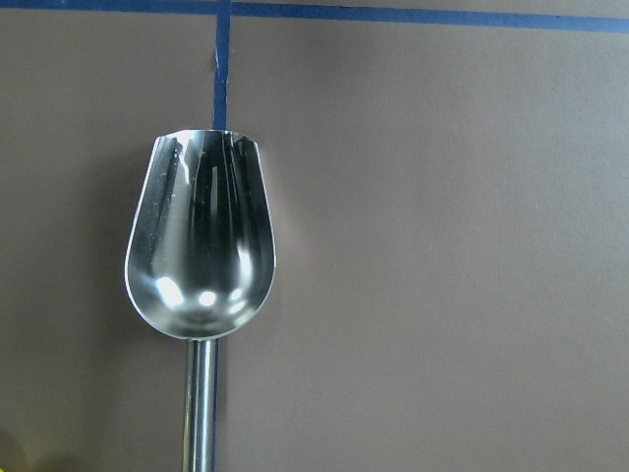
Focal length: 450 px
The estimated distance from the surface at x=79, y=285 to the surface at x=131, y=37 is 18.9 centimetres.
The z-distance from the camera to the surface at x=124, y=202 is 34.1 centimetres.
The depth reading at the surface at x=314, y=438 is 34.8 centimetres.
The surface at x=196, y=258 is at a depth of 31.4 centimetres.
